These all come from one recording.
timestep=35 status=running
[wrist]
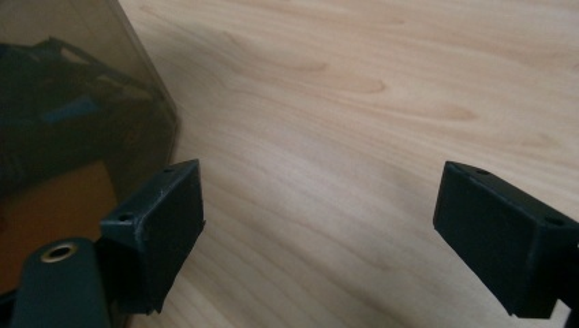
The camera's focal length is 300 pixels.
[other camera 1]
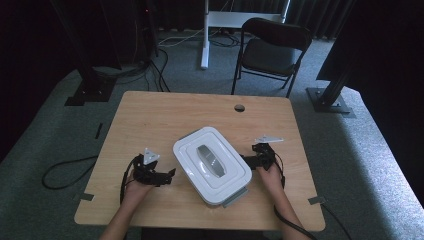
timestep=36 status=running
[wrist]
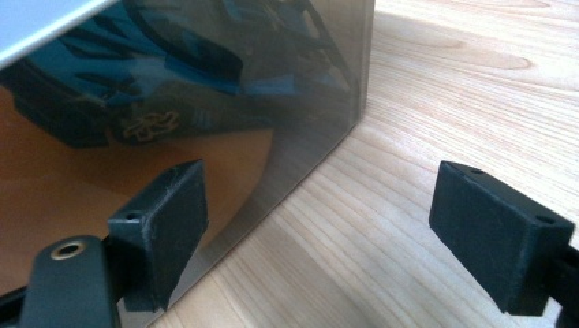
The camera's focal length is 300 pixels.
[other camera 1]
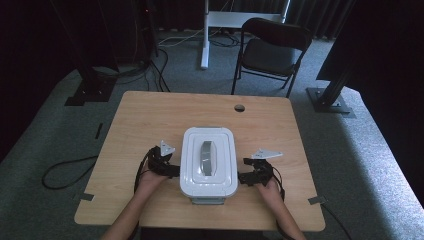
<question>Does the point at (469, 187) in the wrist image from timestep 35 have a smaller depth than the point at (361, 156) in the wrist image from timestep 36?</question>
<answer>Yes.</answer>
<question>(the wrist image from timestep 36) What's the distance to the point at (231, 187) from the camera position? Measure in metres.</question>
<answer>Approximately 0.114 m.</answer>
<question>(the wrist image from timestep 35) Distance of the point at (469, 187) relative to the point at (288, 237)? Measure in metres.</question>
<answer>Approximately 0.081 m.</answer>
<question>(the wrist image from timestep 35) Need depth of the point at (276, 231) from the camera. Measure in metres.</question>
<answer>Approximately 0.141 m.</answer>
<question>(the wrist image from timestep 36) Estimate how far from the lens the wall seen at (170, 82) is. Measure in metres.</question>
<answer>Approximately 0.084 m.</answer>
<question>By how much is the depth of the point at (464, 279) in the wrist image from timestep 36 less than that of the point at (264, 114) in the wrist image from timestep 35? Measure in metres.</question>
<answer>0.064 m.</answer>
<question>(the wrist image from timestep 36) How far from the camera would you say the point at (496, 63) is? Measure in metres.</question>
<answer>Approximately 0.183 m.</answer>
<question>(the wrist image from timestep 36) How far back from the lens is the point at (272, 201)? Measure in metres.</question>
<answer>Approximately 0.155 m.</answer>
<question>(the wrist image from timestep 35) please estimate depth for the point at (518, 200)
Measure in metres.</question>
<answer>Approximately 0.071 m.</answer>
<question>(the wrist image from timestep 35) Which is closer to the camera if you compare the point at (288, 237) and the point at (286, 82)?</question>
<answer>The point at (288, 237).</answer>
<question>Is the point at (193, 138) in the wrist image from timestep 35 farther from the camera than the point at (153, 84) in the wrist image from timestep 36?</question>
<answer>Yes.</answer>
